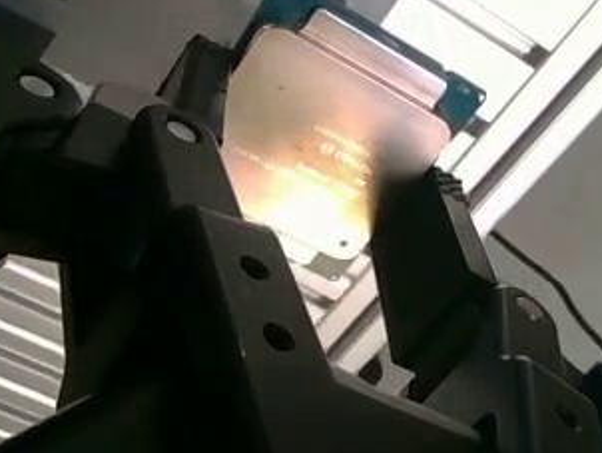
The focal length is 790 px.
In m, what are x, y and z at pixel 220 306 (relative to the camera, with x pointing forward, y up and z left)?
(0.079, -0.008, 0.008)

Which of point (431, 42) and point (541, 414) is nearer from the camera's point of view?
point (541, 414)

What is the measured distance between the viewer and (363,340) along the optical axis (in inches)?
16.24

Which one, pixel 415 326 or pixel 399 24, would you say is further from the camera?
pixel 399 24

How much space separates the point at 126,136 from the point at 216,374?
1.85 inches

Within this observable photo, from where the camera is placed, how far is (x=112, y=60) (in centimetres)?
31.6

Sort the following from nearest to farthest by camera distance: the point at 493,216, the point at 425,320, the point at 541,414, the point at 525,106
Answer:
the point at 541,414 < the point at 425,320 < the point at 525,106 < the point at 493,216

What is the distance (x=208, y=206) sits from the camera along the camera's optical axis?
0.095m

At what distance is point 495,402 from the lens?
0.097 metres

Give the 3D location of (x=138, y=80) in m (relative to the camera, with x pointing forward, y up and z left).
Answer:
(0.322, 0.060, 0.067)

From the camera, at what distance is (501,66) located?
327 mm

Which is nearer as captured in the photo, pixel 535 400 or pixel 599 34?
pixel 535 400

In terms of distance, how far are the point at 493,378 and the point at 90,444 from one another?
5.3 cm

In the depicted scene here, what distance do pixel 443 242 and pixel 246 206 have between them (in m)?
0.038

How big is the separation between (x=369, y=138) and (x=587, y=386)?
0.053m

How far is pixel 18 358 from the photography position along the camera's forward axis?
423 mm

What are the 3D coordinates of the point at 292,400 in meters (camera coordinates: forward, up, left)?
(0.072, -0.016, 0.001)

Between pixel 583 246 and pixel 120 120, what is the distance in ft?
4.643

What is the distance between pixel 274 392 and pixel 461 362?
49mm

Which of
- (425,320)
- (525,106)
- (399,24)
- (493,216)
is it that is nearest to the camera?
(425,320)

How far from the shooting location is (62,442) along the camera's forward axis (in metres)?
0.068

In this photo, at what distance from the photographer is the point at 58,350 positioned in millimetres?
422

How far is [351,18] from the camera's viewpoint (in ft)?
0.437
